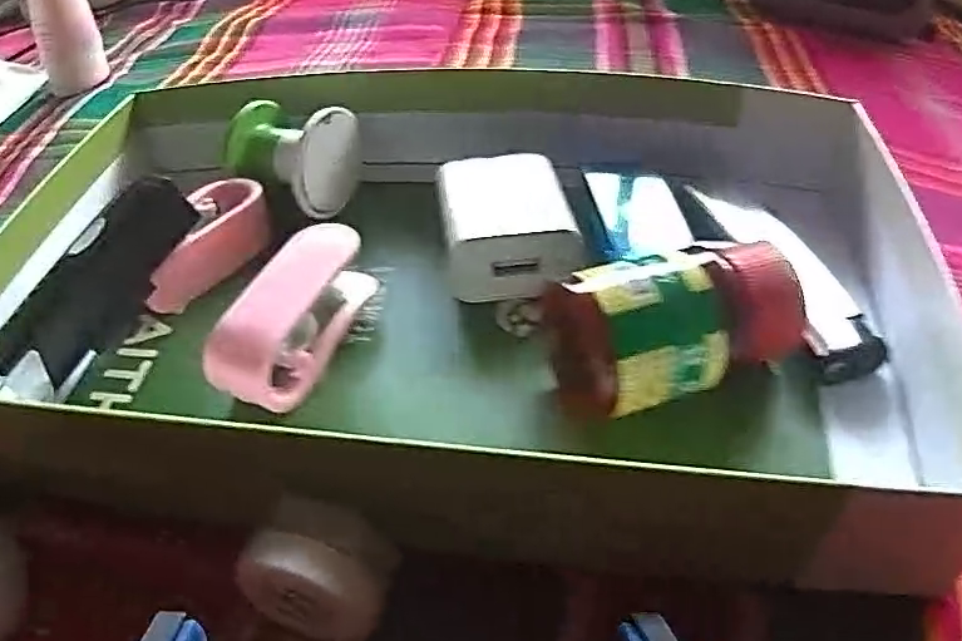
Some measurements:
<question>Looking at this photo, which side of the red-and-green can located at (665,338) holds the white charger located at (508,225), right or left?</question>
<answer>left</answer>
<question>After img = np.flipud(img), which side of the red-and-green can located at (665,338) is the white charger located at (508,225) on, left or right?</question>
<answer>left</answer>
